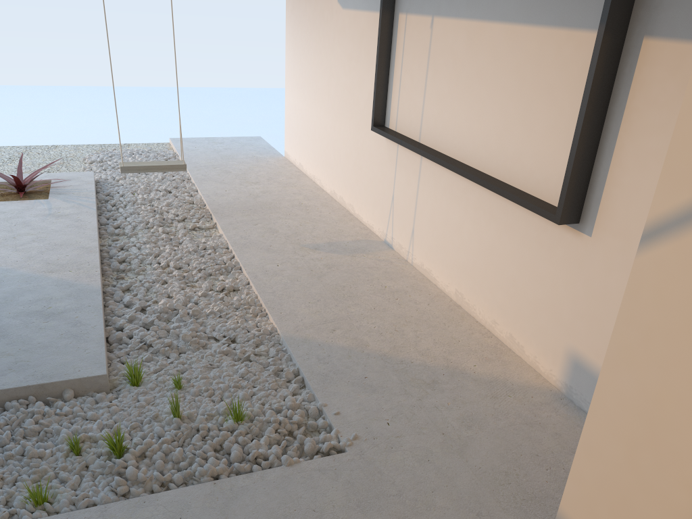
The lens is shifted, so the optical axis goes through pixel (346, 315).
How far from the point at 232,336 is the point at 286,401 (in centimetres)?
66

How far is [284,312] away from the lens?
3251 millimetres

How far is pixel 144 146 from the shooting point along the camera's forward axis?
6.68 m

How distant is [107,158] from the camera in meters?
6.04

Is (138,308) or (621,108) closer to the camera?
(621,108)

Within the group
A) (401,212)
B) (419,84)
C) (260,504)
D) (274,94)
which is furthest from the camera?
(274,94)

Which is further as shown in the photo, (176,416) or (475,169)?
(475,169)

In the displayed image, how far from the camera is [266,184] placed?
214 inches

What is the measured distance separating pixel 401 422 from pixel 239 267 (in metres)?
1.79

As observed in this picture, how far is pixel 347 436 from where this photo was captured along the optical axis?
235cm

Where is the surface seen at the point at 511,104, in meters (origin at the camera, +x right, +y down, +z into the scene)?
(0.77, -0.98, 2.77)

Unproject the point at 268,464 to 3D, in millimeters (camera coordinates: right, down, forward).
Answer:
(-285, 547, 2194)

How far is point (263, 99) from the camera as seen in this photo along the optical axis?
14476 millimetres

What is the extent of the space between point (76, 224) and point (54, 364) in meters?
1.84

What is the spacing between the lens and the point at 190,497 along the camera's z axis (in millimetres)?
2024

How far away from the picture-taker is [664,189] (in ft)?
3.73

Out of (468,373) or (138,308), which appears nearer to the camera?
(468,373)

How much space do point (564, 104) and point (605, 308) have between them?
85 centimetres

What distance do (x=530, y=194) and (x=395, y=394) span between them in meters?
1.10

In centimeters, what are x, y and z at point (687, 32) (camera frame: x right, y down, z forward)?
(111, -92, 193)

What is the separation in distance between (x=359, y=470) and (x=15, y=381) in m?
1.46

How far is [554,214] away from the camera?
2.47 m

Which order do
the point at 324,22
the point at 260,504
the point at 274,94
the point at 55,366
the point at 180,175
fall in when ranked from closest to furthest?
1. the point at 260,504
2. the point at 55,366
3. the point at 324,22
4. the point at 180,175
5. the point at 274,94
